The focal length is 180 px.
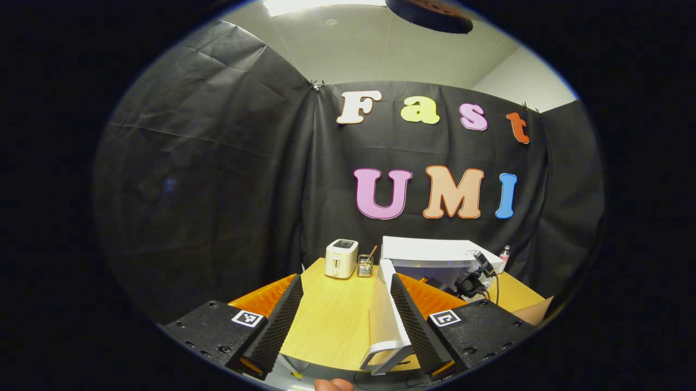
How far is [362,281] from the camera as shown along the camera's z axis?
68.8cm

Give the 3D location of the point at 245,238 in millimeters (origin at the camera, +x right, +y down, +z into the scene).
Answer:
(-404, 176, 588)

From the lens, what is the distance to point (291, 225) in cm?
86.0

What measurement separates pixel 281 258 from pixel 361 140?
842mm

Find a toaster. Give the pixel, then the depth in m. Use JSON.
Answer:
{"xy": [340, 258], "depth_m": 0.675}

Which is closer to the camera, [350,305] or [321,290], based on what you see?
[350,305]

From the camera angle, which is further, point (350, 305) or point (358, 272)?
point (358, 272)

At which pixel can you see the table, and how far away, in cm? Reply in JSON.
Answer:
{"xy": [331, 321], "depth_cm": 40.4}

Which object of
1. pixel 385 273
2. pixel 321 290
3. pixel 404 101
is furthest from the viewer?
pixel 404 101

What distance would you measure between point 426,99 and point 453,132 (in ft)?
0.965

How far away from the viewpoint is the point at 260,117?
0.604m

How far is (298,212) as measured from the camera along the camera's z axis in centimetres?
92.0

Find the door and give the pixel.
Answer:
[385, 321]

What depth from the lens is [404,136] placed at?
2.833 feet

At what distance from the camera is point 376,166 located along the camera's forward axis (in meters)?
0.900

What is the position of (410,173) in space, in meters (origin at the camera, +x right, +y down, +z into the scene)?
(0.328, -0.150, 0.851)

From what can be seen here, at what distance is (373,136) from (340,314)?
3.145ft

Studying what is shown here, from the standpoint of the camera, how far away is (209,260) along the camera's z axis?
0.418 meters

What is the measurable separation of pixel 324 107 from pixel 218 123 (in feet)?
2.438

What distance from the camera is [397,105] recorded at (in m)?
0.875
